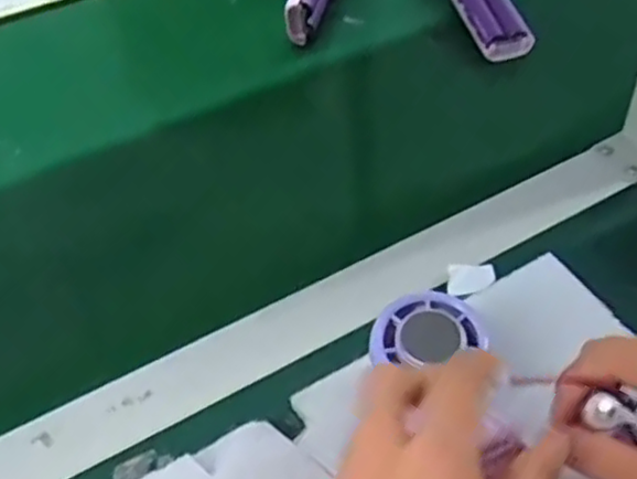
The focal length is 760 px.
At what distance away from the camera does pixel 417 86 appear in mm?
743

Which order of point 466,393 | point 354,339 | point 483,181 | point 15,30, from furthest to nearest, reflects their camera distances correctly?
point 483,181
point 15,30
point 354,339
point 466,393

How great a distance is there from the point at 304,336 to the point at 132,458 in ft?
0.366

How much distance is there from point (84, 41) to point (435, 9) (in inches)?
11.62

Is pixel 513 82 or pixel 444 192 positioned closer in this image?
pixel 513 82

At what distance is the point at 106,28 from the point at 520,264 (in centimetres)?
37.0

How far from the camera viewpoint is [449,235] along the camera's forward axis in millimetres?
479

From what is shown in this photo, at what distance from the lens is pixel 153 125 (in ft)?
1.991

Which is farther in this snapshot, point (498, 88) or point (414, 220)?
point (414, 220)

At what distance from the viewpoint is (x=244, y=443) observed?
0.388 meters

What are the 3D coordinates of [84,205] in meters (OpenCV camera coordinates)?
(-0.179, -0.026, 0.593)

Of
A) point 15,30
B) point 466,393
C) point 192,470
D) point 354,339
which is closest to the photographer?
point 466,393

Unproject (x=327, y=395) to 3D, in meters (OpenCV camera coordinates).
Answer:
(0.005, 0.081, 0.401)

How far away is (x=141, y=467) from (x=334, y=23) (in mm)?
455

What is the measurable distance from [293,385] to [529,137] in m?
0.394

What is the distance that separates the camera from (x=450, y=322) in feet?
1.191

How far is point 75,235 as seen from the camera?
1.936 ft

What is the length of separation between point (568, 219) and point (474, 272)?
82mm

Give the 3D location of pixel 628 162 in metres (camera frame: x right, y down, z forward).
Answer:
(0.212, -0.052, 0.509)

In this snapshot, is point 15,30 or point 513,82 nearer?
point 15,30

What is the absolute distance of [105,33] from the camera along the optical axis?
599mm

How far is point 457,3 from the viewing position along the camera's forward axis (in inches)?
24.74

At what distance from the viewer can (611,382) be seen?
0.950 feet
